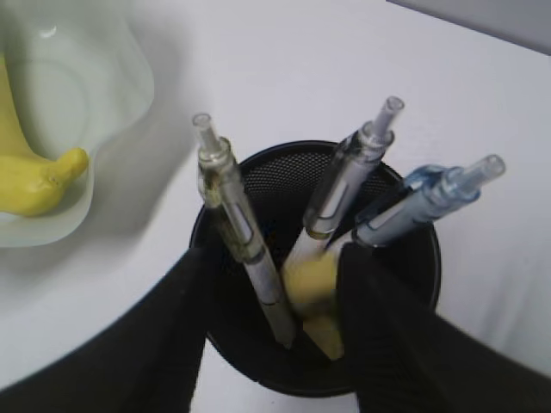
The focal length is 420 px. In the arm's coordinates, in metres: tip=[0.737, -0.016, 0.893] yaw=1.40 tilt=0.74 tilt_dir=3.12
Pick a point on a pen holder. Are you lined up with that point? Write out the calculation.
Pen holder: at (281, 175)
Going straight down, the gripper lands at: (287, 290)
Gap right in the picture ≈ 0.000 m
Gap up in the picture ≈ 0.042 m
Picture right, in the arm's axes = (cos(yaw), sin(yaw)) = (cos(1.40), sin(1.40)) = (0.170, 0.985)
Picture up, in the arm's axes = (-sin(yaw), cos(yaw)) = (-0.985, 0.170)
Move = gap right × picture right + gap up × picture up = 0.000 × (0.170, 0.985) + 0.042 × (-0.985, 0.170) = (-0.041, 0.007) m
Goal = tip + move = (0.737, -0.016) + (-0.041, 0.007) = (0.696, -0.009) m
Distance to move = √((-0.041)² + 0.007²) = 0.042 m
Lined up (within 0.02 m)? 0.042 ≥ 0.02, so no
